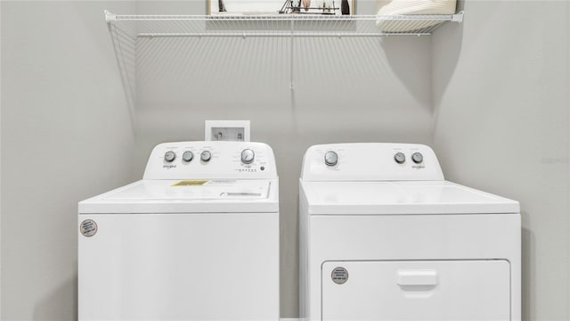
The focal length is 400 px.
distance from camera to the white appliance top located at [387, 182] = 1.67 metres
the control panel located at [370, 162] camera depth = 1.71 metres
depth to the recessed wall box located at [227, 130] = 1.92 metres
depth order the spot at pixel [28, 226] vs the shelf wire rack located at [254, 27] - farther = the shelf wire rack located at [254, 27]
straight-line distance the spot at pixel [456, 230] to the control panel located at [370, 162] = 0.61 metres
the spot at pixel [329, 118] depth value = 1.94 metres
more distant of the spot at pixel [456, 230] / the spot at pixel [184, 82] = the spot at pixel [184, 82]
